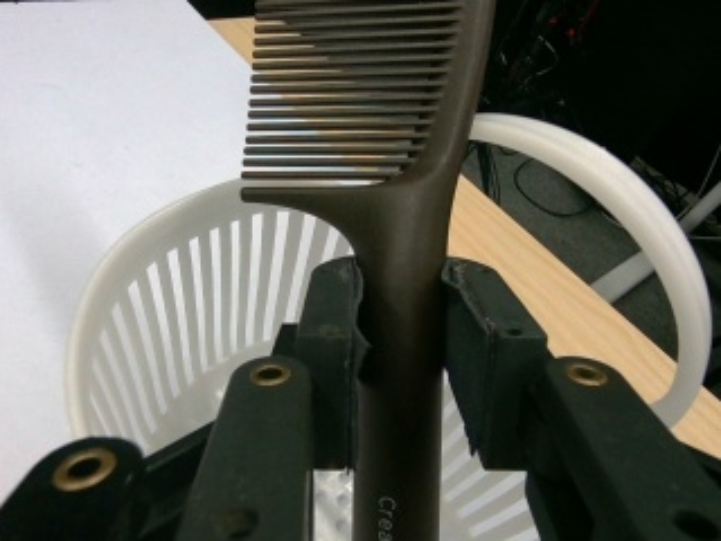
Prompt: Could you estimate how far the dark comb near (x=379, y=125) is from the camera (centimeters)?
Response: 9.0

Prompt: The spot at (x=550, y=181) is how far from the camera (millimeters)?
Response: 1597

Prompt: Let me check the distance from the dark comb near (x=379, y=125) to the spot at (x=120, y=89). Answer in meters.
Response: 0.274

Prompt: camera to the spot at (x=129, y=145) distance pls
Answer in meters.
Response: 0.272

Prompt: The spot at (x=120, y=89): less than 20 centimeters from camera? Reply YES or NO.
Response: NO.

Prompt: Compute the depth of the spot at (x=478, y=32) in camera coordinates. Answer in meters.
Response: 0.089

